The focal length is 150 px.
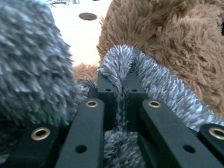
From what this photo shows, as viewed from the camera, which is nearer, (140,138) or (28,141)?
(28,141)

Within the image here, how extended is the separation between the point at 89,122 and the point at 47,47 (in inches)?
1.37

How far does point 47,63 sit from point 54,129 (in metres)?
0.027

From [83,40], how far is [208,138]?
0.970ft

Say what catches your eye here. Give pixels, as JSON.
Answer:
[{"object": "brown plush", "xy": [181, 38]}]

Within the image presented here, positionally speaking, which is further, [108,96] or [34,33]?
[108,96]

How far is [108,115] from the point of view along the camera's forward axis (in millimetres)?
87

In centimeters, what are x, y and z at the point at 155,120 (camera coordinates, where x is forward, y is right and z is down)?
(6.4, 1.8, 1.5)

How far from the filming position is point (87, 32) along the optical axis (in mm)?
343

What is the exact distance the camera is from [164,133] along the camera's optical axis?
0.187ft

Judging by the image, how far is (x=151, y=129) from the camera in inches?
2.54

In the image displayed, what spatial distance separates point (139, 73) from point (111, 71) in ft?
0.111

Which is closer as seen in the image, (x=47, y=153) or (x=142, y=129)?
(x=47, y=153)

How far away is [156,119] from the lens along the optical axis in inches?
2.55

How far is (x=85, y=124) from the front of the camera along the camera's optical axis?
6.1cm

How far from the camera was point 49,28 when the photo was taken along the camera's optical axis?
61 millimetres

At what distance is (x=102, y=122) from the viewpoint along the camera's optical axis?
6.4 cm

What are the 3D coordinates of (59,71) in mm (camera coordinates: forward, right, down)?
(64, -23, -6)
